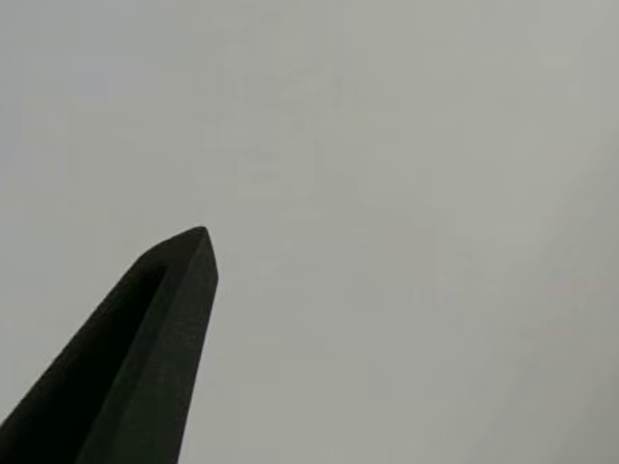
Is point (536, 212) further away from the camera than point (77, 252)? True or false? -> false
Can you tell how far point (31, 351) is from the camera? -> roughly 48.1 centimeters
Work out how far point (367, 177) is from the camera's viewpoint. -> roughly 36.8 centimeters
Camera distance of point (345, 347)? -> roughly 39.2 centimeters
